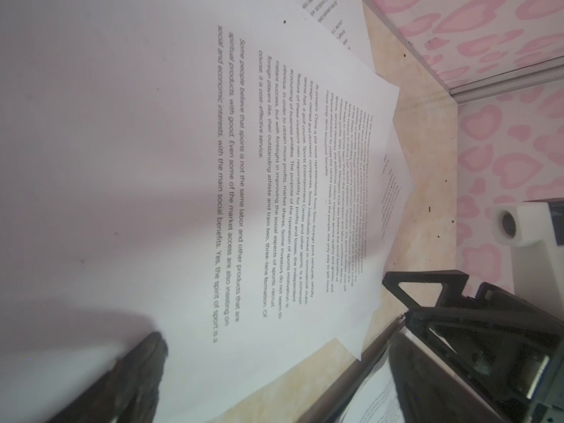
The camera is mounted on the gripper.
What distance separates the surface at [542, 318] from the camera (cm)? 15.8 cm.
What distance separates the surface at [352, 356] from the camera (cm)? 22.2 cm.
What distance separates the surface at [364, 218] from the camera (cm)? 22.9 cm.
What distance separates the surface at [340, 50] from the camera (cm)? 19.0 cm.
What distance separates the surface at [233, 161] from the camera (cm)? 12.1 cm.
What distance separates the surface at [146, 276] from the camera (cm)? 9.4 cm.
